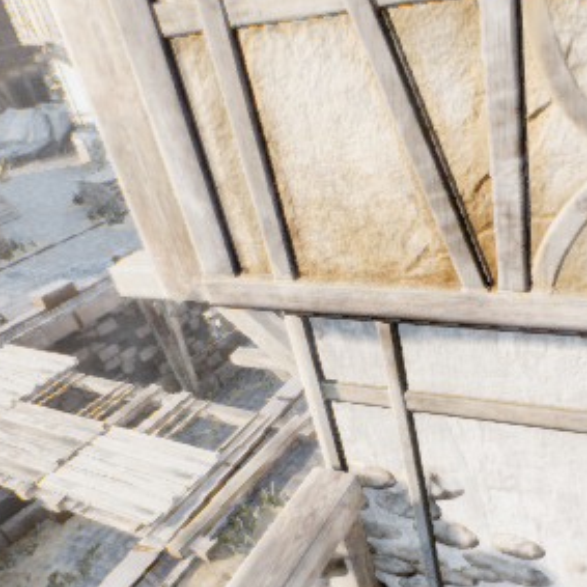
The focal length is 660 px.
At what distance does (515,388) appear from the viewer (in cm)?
258

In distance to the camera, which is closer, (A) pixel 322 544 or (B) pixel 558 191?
(B) pixel 558 191

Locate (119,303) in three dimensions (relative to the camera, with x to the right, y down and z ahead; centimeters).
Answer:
(-359, 37, 1508)

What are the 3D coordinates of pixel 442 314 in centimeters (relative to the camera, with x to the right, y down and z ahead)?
(53, 8, 231)

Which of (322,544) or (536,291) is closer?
(536,291)

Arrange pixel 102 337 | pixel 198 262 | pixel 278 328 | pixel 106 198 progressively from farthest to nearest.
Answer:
pixel 106 198 → pixel 102 337 → pixel 278 328 → pixel 198 262

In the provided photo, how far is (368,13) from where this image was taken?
202cm

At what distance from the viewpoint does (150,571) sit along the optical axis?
275 inches

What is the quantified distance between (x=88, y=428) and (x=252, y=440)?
2.58 metres

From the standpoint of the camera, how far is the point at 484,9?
6.02 feet

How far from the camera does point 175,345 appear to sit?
1558 centimetres

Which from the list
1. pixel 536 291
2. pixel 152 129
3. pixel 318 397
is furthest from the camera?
pixel 318 397

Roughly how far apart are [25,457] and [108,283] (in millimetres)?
6371

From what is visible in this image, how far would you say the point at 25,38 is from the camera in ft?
84.1

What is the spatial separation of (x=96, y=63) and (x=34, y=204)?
21.8 metres

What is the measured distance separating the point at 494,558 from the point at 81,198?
824 inches

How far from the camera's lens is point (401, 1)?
77.0 inches

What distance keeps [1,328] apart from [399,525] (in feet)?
40.0

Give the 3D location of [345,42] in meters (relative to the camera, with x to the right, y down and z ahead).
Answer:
(0.17, -0.72, 2.13)

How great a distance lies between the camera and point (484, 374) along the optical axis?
263cm

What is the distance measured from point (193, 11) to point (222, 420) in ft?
24.6

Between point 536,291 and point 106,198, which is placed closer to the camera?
point 536,291

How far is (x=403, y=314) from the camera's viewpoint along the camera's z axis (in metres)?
2.40
